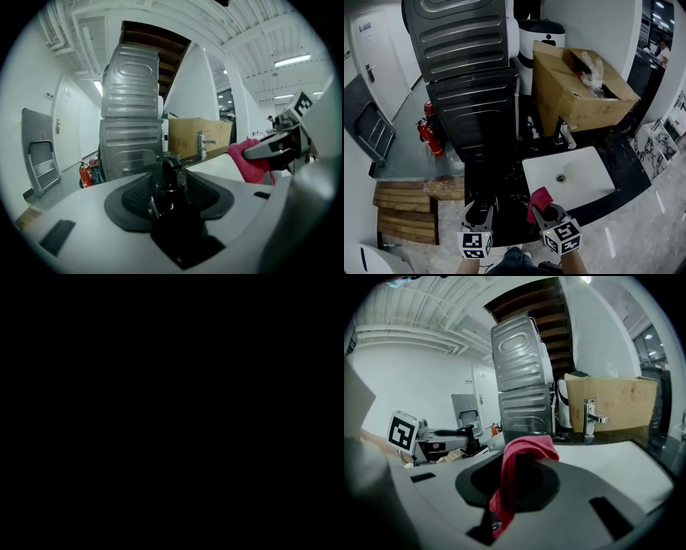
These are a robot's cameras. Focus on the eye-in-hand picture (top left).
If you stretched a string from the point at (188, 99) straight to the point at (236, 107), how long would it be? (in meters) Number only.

1.047

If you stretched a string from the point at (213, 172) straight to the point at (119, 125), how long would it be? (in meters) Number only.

0.673

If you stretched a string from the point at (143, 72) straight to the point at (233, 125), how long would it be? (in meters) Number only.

1.866

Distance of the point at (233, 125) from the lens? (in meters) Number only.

1.461

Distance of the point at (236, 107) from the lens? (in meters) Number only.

1.337

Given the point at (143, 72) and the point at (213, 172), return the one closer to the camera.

point at (213, 172)

